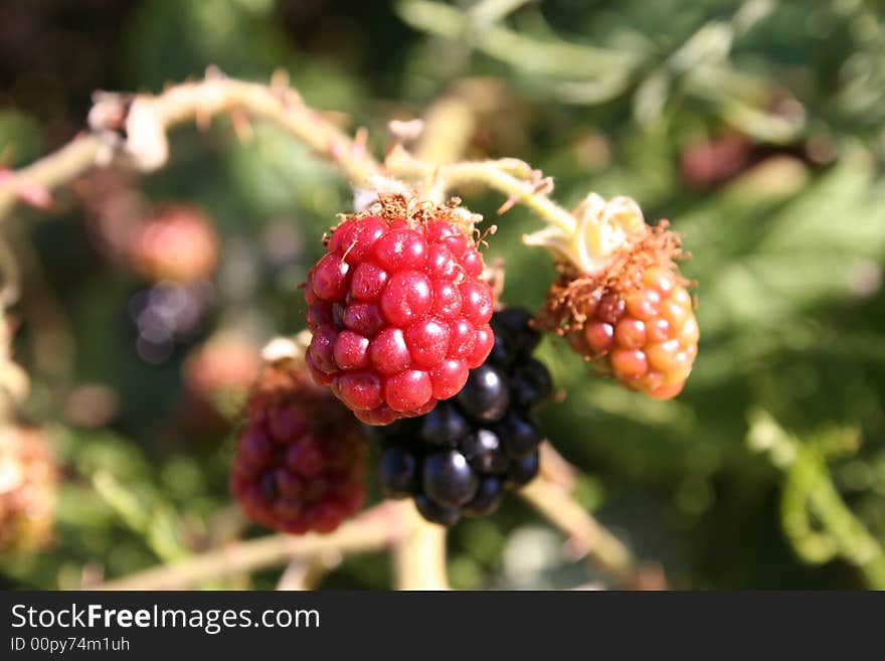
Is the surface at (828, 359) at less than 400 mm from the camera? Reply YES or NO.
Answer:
YES
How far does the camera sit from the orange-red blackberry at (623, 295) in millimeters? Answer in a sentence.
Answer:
I'd say 136 mm.
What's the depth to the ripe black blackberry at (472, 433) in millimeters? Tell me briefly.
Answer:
Around 138 mm.
